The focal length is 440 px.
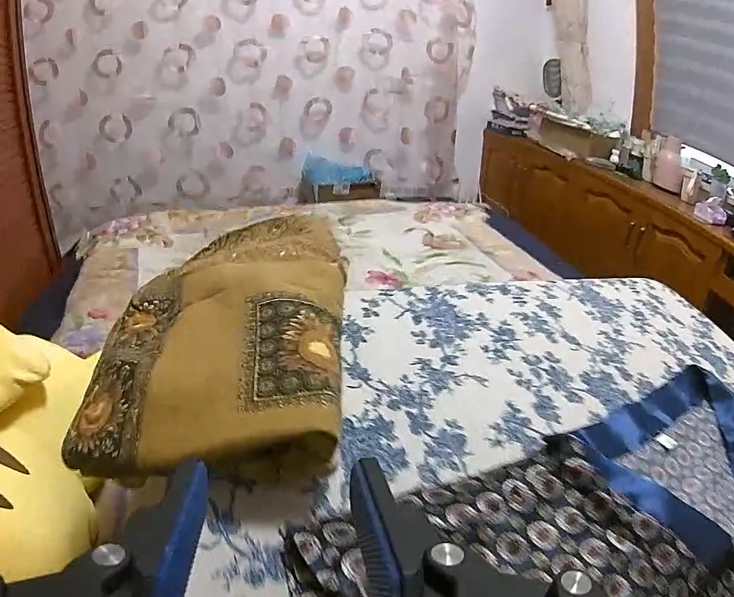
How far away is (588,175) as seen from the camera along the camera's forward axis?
168.4 centimetres

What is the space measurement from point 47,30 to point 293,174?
1.400m

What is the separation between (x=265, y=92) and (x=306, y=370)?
1957 mm

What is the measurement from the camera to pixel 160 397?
22.4 cm

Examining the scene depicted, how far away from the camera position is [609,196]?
5.213 ft

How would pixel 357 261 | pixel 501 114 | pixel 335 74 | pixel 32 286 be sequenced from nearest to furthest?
pixel 32 286, pixel 357 261, pixel 335 74, pixel 501 114

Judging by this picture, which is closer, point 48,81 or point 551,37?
point 48,81

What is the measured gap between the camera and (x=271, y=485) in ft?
0.753

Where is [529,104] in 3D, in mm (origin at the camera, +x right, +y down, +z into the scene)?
(838, -966, 1948)

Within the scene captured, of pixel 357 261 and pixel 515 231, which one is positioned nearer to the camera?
pixel 357 261

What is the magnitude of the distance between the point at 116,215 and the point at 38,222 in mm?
989

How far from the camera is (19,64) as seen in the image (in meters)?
0.741

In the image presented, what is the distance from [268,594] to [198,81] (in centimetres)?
203.9

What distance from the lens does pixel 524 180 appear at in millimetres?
2100

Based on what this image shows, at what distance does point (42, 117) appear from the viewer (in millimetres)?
1484

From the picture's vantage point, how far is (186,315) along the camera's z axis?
292mm

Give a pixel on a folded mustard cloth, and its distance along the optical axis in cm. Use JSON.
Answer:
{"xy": [242, 360], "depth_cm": 24.8}

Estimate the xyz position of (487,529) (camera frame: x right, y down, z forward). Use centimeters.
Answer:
(6.8, 11.6, 20.4)
